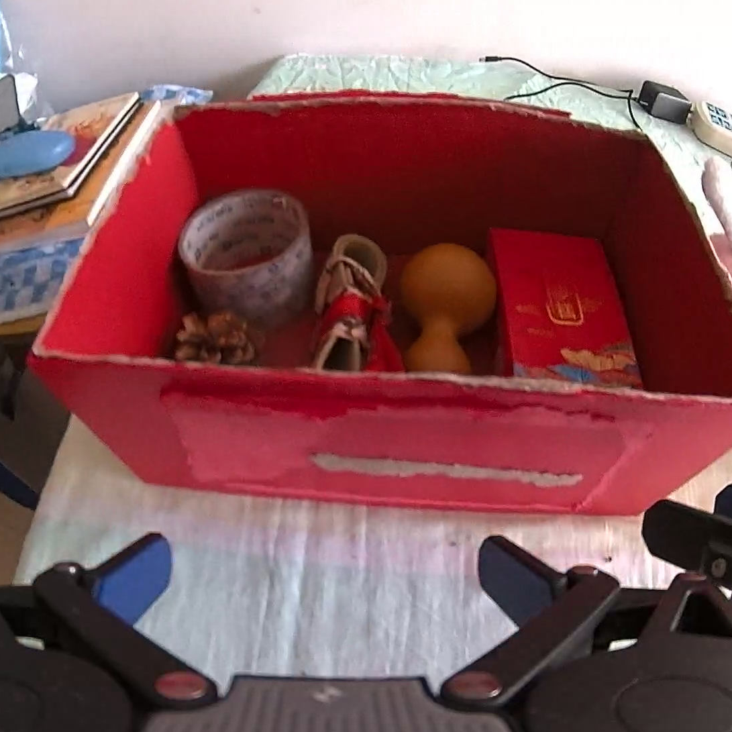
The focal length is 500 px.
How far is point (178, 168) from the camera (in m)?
0.272
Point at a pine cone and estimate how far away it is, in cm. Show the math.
Pixel: (223, 337)
Endpoints: (177, 333), (261, 340)
Apparent size = √((261 - 177)² + (340 - 333)²) = 84 px
Actual size ≈ 4.9 cm
Distance = focal length · actual size / apparent size = 500 · 4.9 / 84 = 29.2 cm
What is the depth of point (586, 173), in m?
0.256
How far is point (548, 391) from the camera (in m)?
0.146
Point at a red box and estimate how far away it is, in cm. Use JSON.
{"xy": [410, 174], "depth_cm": 28.2}
